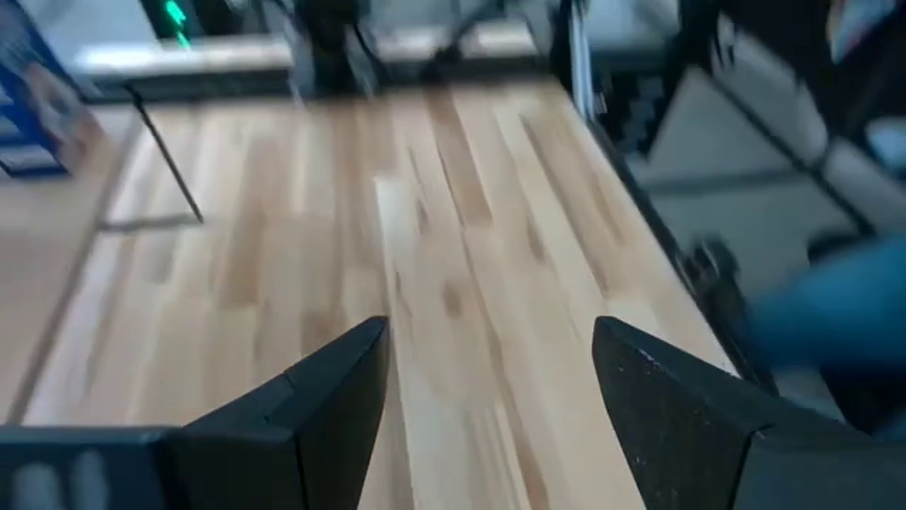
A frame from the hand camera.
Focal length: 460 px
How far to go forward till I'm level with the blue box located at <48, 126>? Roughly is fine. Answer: 25 centimeters.
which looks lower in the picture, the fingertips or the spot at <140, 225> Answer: The fingertips.
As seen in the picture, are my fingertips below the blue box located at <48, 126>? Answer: Yes.
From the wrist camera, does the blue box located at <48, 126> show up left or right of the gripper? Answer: Left.
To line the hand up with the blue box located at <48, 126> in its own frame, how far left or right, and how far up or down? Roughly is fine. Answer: 31 centimeters left, 3 centimeters up.
